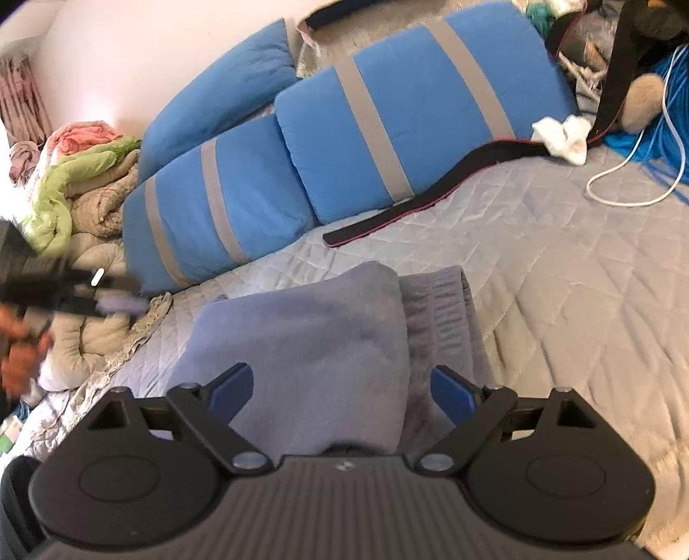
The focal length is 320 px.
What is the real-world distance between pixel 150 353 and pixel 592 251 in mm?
721

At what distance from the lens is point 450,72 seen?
1.467 feet

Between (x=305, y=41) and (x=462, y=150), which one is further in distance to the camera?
(x=305, y=41)

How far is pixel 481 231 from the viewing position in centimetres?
34.9

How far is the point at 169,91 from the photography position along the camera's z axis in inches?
34.53

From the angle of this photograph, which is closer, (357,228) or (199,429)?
(199,429)

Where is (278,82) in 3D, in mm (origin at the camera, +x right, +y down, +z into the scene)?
(-153, -500, 634)

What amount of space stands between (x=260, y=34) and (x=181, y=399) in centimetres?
97.8

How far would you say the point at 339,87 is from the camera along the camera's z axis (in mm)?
531

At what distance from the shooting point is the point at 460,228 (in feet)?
1.261

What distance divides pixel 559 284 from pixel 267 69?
770 mm

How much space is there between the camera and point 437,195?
0.487m

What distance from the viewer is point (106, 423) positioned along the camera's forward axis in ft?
0.210

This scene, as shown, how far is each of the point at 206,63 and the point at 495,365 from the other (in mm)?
1179

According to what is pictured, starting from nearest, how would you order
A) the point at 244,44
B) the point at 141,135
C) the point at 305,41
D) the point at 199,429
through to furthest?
1. the point at 199,429
2. the point at 305,41
3. the point at 244,44
4. the point at 141,135

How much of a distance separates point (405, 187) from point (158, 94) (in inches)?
40.86

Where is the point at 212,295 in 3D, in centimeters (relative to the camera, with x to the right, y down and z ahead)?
(-28.8, 0.7, 66.6)

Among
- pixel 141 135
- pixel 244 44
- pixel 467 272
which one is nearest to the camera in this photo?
pixel 467 272

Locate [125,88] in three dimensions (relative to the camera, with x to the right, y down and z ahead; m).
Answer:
(-0.875, -0.825, 0.865)

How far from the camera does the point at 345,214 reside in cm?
61.7

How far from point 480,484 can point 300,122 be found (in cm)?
66.3

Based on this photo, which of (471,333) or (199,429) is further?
(471,333)

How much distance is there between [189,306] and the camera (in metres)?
0.687
